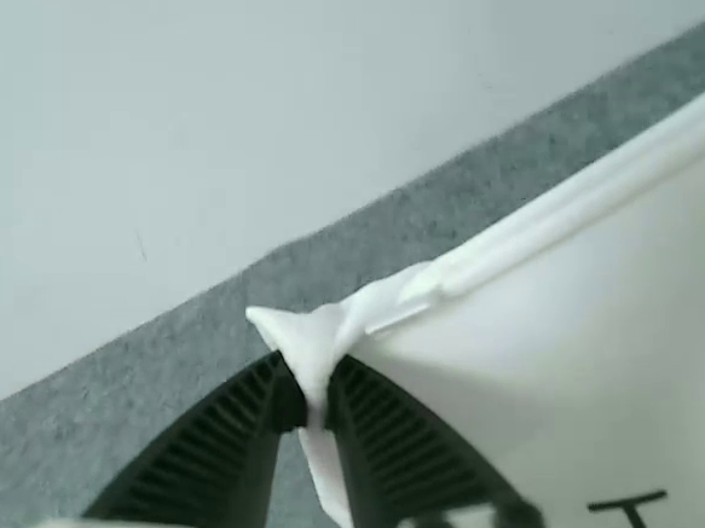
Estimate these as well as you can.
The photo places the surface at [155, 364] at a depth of 36.1 cm.
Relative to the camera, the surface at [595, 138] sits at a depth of 29.6 cm.
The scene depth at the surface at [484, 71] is 31.0 cm.
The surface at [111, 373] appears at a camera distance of 37.5 cm.
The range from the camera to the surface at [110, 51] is 25.4 cm.
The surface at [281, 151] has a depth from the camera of 31.6 cm.
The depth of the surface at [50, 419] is 37.9 cm.
